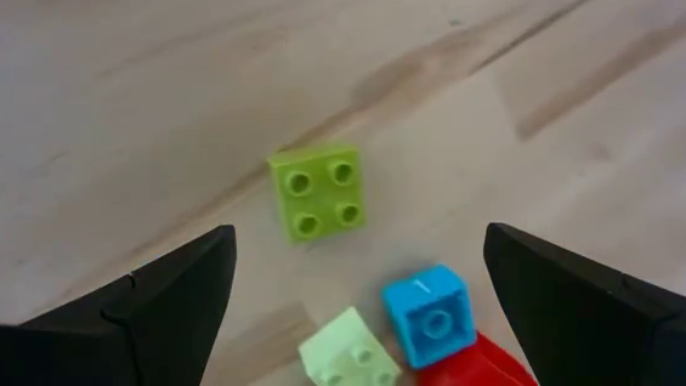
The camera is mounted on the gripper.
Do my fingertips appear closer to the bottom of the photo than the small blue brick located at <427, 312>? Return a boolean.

false

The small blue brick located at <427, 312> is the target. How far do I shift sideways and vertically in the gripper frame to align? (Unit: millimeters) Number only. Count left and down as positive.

[-33, 60]

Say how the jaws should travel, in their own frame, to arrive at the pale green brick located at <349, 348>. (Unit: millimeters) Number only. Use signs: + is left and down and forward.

[1, 71, 33]

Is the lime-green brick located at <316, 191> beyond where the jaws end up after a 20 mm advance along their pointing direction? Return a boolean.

true

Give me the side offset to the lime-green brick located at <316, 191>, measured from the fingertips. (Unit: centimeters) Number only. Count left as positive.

1.4

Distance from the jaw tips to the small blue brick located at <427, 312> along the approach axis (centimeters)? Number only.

4.3

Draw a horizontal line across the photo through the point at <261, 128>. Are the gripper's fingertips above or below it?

below

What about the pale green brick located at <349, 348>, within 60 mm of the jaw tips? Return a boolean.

false

